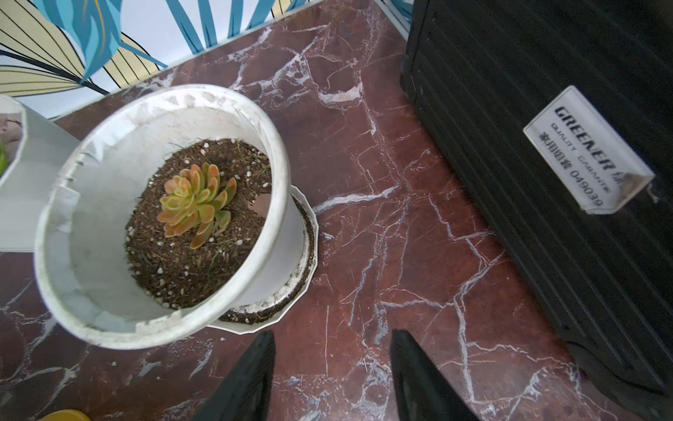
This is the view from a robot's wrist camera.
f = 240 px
Question: Need to know: does aligning with the white pot at (96,301) require a leftward move of the jaws? Return a boolean.
Answer: true

Question: How far must I push the gripper forward so the fingertips line up with the white pot at (96,301) in mm?
Answer: 42 mm or so.

